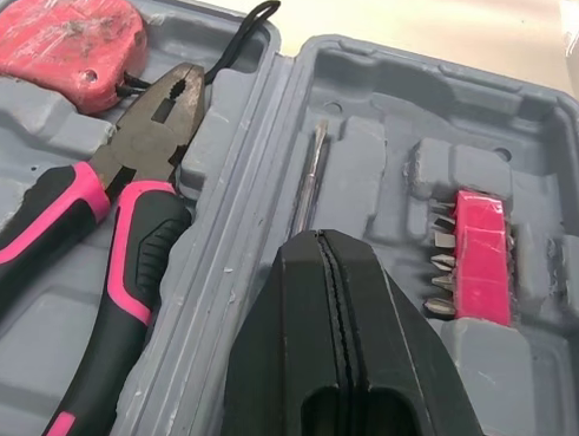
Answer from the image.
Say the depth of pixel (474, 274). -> About 13.8 cm
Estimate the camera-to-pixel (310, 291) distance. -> About 7.1 cm
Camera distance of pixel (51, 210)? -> About 13.1 cm
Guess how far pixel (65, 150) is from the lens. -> About 15.1 cm
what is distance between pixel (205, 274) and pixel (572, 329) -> About 11.1 cm
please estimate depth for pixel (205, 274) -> About 12.6 cm
